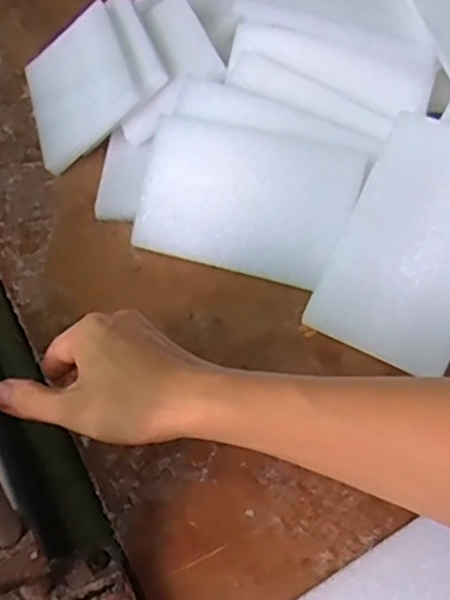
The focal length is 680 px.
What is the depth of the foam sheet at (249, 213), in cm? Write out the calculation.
Opposite edges: (146, 174), (344, 224)
Physical span: about 16.3 cm
Span in pixels = sqrt((344 - 146)^2 + (224 - 174)^2) = 204 px
Depth = focal length * physical span / span in pixels = 680 * 16.3 / 204 = 54.3 cm
